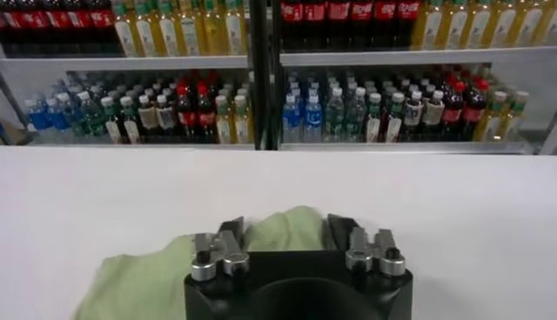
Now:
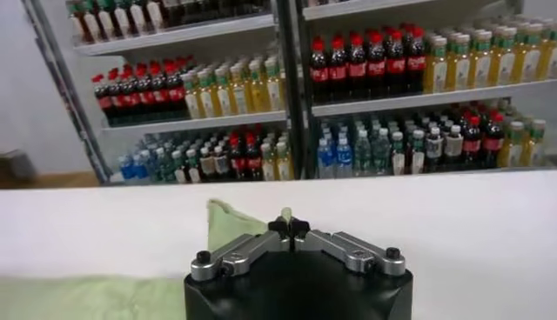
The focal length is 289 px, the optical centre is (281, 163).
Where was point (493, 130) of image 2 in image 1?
[476, 99]
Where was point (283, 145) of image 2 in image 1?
[242, 99]
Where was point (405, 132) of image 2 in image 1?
[383, 94]
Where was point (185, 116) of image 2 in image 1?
[116, 51]
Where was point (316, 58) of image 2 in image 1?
out of view
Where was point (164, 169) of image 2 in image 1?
[90, 119]
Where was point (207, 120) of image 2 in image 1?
[146, 60]
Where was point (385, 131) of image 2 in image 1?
[362, 91]
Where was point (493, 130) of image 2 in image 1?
[476, 100]
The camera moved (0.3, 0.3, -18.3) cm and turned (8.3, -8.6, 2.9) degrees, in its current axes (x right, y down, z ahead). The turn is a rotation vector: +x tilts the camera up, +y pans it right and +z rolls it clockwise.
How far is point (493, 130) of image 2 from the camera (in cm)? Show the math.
Match in image 1: (476, 99)
Lens distortion: small
Without the rotation = (476, 99) rotated by (-8.3, 8.6, -2.9) degrees = (537, 125)
Disparity in x = 537 − 493 = 44 px
Pixels from centre = 537 − 281 = 256 px
Depth = (focal length × move right − pixels from centre × move ahead) / disparity = (289 × 0.3 − 256 × (-18.3)) / 44 = (86.7 − (-4684.8)) / 44 = 4771.5 / 44 = 108.4 cm
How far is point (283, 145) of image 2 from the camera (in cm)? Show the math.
Match in image 1: (242, 99)
Lens distortion: small
Without the rotation = (242, 99) rotated by (-8.3, 8.6, -2.9) degrees = (284, 143)
Disparity in y = 143 − 145 = -2 px, too small to triangulate
Estimated depth ≈ 126.8 cm
